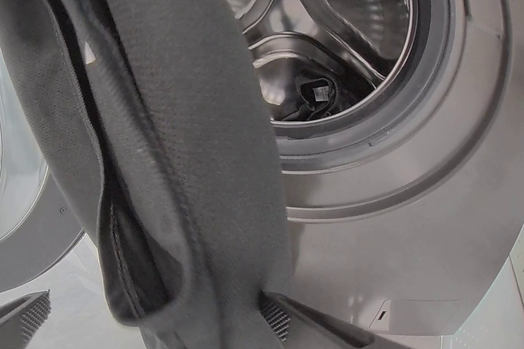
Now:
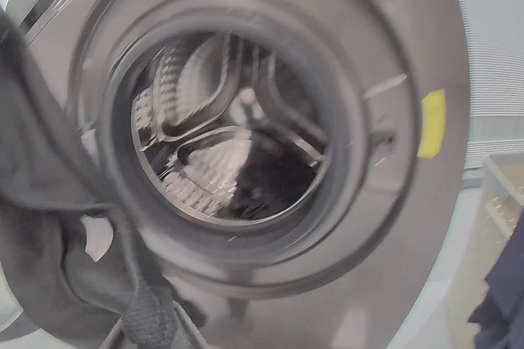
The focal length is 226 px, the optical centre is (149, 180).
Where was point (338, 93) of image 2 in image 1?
moved
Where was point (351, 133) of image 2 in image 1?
moved
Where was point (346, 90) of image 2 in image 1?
moved
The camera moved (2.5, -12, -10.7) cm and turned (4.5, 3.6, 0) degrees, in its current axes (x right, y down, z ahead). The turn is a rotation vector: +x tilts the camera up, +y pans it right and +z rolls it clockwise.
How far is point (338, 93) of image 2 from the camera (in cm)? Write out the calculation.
Same point in image 1: it moved, so can't triangulate
Estimated depth ≈ 15.3 cm
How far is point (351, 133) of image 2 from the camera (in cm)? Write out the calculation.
Same point in image 1: it moved, so can't triangulate
Estimated depth ≈ 15.9 cm
